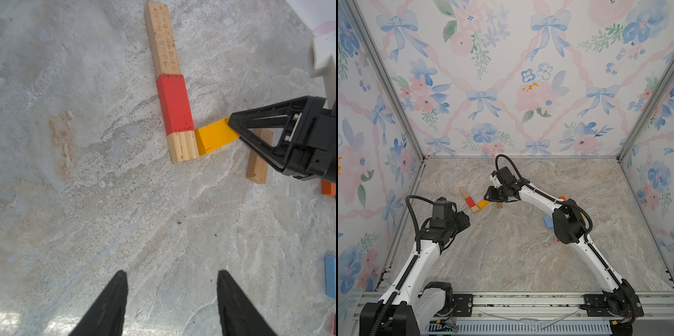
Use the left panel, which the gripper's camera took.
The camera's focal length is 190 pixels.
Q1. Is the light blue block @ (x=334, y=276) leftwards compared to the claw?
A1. no

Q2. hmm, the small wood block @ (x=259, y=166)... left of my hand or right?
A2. right

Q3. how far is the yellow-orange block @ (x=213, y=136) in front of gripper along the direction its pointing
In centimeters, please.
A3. 15.6 cm

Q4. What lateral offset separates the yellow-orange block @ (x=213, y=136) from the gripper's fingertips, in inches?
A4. 1.9 in to the right

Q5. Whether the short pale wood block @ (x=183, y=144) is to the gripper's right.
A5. yes

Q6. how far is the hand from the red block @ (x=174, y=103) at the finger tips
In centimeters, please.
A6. 16.1 cm

